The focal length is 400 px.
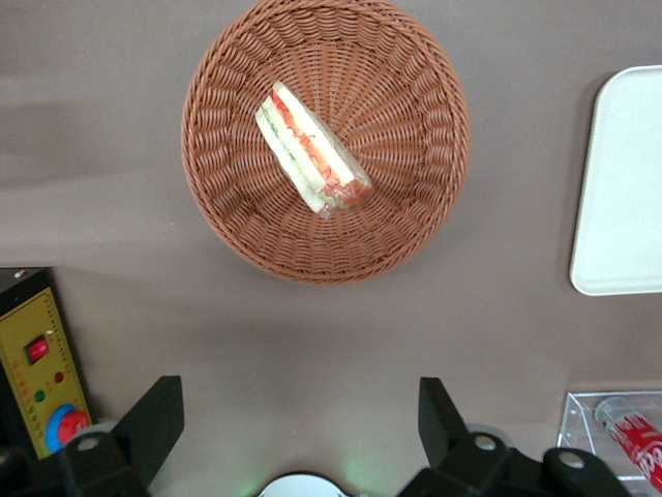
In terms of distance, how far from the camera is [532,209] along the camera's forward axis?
479 mm

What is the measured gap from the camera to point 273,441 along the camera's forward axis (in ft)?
2.01

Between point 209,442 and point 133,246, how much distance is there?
0.33 m

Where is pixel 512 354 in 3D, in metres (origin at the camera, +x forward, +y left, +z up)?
(0.551, -0.247, -0.139)

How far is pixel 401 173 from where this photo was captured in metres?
0.45

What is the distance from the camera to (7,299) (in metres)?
0.45

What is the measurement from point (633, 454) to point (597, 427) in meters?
0.08

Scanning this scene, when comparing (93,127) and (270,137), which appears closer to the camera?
(270,137)

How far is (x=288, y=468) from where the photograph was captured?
633 mm

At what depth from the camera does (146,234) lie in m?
0.50

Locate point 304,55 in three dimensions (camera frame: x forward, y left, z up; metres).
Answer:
(0.414, 0.030, 0.206)

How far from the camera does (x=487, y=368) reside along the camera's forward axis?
56.0 cm

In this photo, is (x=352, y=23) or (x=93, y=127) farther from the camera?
(x=93, y=127)

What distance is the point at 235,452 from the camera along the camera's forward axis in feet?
2.05

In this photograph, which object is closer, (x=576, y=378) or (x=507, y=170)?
(x=507, y=170)

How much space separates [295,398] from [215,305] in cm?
18.1

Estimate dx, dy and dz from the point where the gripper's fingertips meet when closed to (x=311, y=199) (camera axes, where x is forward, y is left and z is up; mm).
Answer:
(189, 7, 100)

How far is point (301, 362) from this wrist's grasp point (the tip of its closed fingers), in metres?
0.41

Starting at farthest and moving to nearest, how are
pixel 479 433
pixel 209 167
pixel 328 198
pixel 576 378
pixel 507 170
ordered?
pixel 576 378 → pixel 507 170 → pixel 209 167 → pixel 328 198 → pixel 479 433

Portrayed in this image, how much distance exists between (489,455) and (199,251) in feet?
1.50

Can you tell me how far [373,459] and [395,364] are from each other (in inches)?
7.01

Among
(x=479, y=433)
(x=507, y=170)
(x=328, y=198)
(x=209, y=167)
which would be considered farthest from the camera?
(x=507, y=170)

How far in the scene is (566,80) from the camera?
428 millimetres

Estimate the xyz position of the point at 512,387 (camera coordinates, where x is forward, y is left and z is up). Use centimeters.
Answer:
(57.1, -25.5, -19.1)

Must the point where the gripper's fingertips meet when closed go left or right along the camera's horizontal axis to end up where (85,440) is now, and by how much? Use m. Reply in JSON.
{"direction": "left", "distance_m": 0.053}

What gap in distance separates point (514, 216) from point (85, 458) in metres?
0.48

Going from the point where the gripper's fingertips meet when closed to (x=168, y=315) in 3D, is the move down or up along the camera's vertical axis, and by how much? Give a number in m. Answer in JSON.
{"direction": "down", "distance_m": 0.030}
